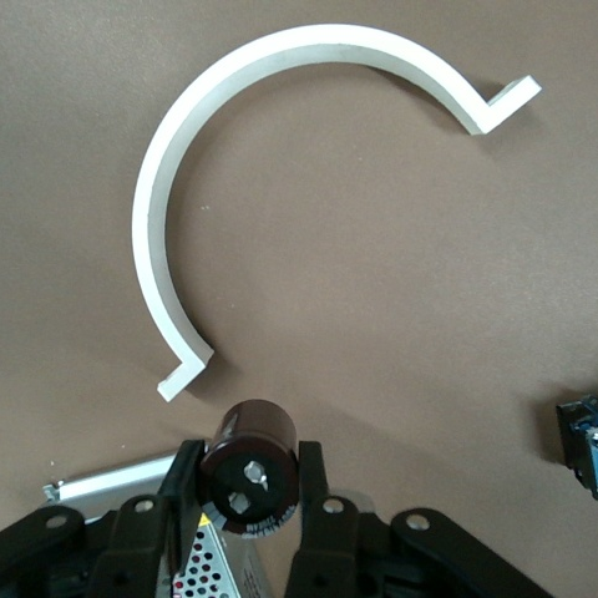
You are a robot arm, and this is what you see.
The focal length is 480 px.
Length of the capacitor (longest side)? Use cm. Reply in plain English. Roughly 4.8 cm.
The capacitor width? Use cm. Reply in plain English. Just about 2.9 cm.
